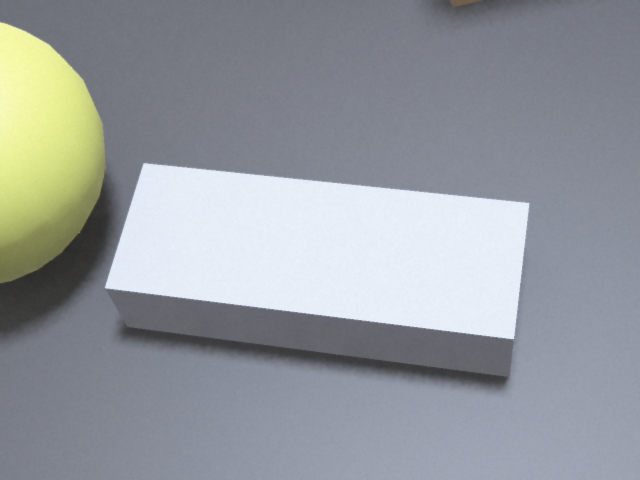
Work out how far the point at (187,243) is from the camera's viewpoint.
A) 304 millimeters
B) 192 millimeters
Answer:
A
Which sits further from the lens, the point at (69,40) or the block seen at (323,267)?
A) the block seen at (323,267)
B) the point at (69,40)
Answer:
B
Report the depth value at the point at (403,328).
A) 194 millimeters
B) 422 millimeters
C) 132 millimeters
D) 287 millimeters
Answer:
D
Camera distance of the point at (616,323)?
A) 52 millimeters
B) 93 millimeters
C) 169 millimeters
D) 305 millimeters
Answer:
D
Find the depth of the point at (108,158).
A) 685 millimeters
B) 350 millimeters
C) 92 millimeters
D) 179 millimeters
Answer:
B
